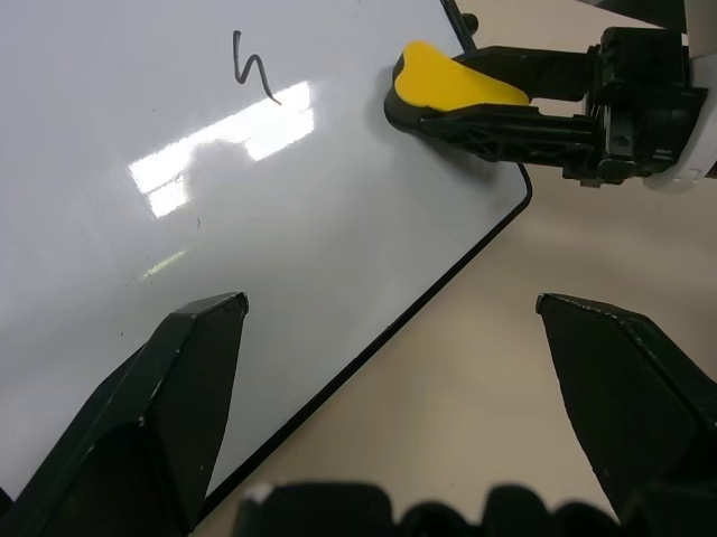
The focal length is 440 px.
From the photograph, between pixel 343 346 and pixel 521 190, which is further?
pixel 521 190

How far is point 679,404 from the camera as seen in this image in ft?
0.20

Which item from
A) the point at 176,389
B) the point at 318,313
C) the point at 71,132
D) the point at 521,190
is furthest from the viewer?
the point at 521,190

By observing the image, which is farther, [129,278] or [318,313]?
[318,313]

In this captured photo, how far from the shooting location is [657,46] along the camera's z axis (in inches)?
6.81

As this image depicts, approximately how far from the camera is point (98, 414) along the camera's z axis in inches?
2.38

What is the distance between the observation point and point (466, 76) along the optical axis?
21.0 cm

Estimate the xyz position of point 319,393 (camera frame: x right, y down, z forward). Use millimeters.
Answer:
(-15, 49, 178)

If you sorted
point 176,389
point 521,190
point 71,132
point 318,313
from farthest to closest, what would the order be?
point 521,190
point 318,313
point 71,132
point 176,389

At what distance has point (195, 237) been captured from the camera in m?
0.15

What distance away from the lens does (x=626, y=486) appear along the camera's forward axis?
7.1 cm

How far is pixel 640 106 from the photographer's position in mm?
170

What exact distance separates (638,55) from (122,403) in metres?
0.21

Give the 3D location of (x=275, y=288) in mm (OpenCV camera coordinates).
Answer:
(-32, 7, 170)

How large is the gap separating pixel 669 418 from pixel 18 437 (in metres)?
0.15

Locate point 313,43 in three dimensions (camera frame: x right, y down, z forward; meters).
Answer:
(-0.019, -0.099, 0.190)

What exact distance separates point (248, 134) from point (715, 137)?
0.571ft

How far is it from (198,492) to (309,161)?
0.453ft

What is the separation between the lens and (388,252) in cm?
20.5

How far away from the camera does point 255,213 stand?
0.17 m

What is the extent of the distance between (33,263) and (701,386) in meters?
0.16

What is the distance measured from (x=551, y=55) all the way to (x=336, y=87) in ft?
0.34
